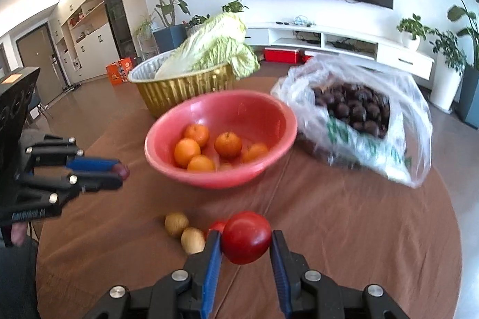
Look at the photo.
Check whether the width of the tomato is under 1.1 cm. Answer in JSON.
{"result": false}
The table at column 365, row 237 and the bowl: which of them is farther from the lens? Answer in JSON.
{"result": "bowl"}
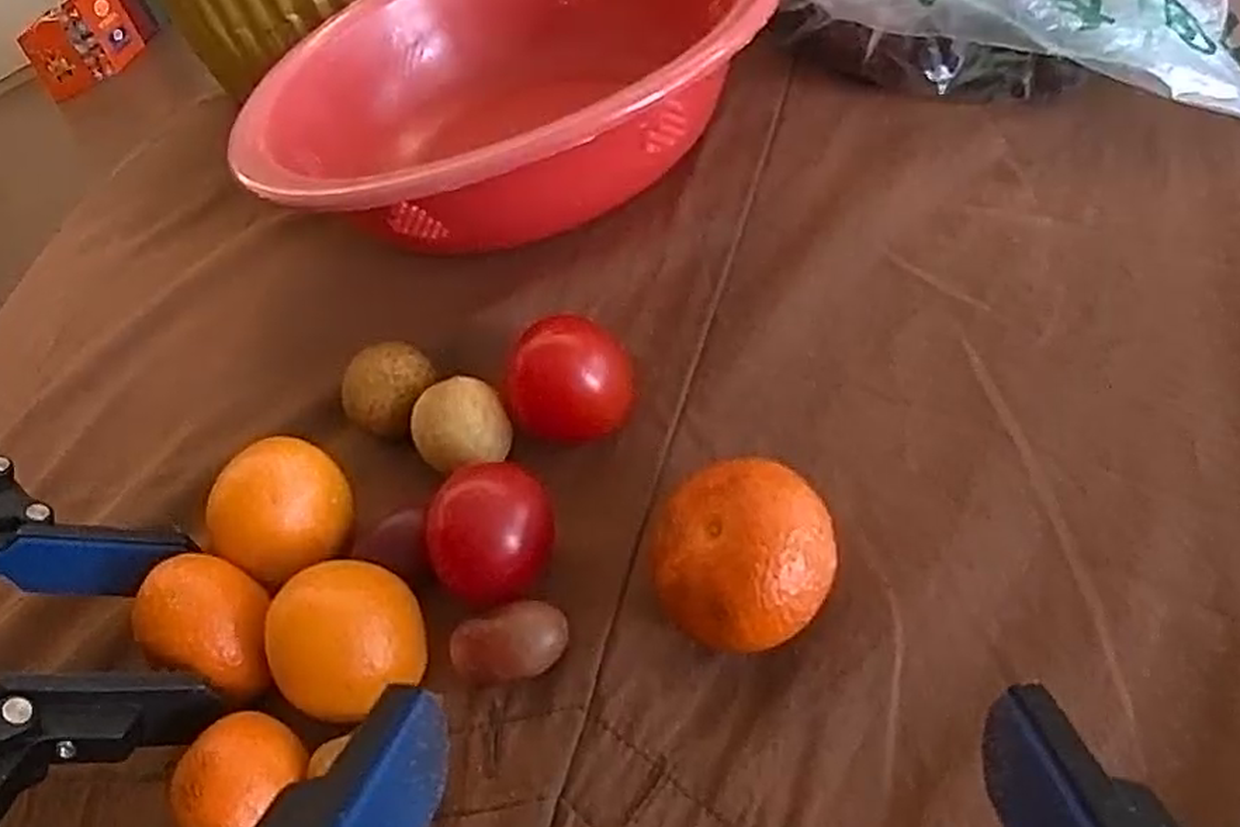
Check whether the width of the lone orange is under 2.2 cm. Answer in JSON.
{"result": false}
